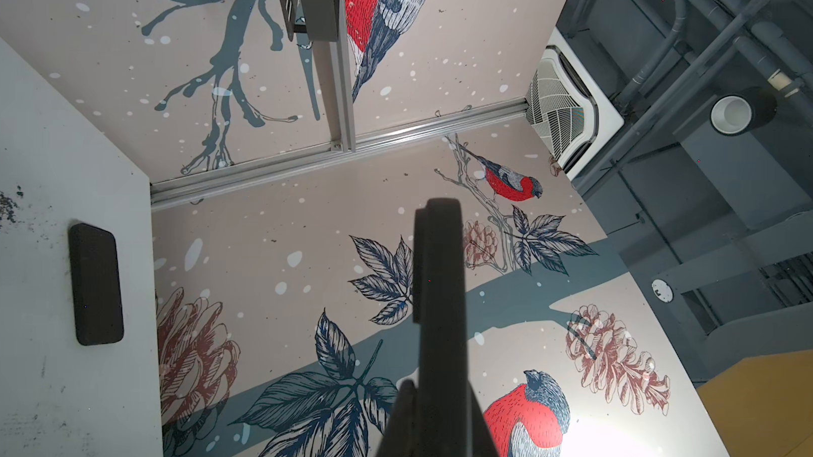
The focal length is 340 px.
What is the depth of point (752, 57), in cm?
145.8
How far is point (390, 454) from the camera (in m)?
0.067
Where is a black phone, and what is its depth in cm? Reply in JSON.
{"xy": [95, 274], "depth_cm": 45.3}
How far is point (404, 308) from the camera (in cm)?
70.0
